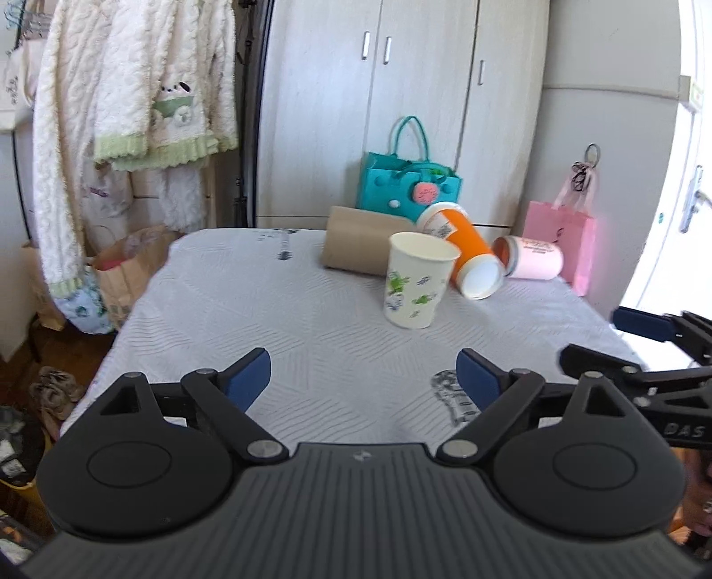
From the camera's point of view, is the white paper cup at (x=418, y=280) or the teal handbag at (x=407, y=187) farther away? teal handbag
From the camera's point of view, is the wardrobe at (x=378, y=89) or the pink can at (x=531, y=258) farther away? wardrobe
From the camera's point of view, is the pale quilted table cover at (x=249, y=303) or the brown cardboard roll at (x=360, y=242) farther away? brown cardboard roll
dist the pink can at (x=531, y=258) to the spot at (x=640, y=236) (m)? 0.59
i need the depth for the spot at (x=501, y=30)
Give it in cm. 88
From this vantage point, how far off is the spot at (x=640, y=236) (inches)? 27
